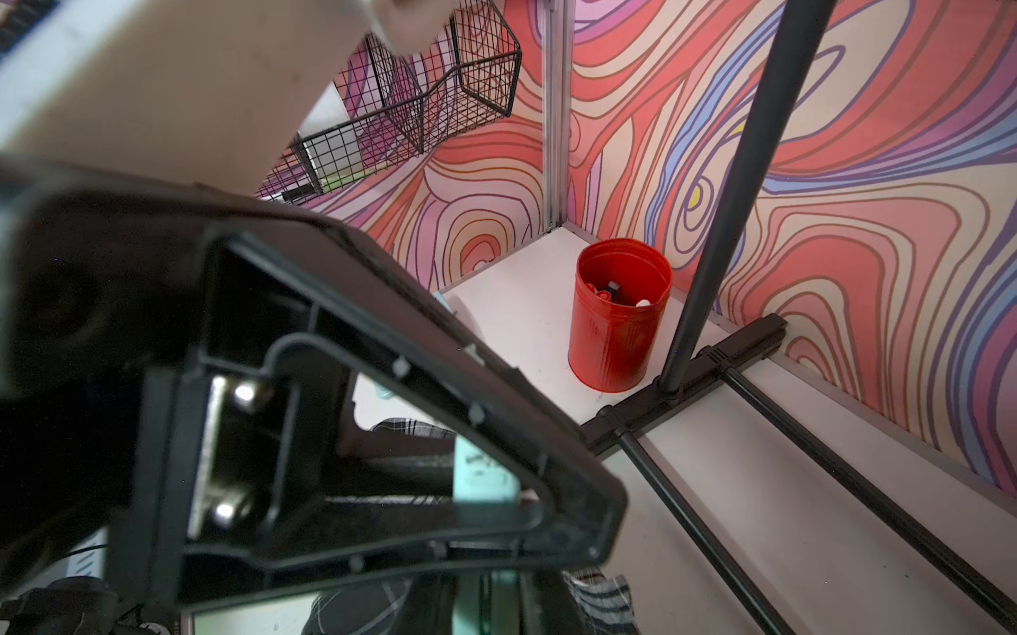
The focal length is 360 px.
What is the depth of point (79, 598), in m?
0.283
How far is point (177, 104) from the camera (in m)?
0.060
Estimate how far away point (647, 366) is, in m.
0.470
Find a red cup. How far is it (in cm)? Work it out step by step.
Pixel: (612, 336)
Opposite edges: (612, 392), (627, 239)
Apparent span = √((627 - 612)² + (392 - 239)²) = 154 px
Physical span ≈ 18.4 cm
Depth = focal length × physical span / apparent span = 360 × 18.4 / 154 = 43.0 cm
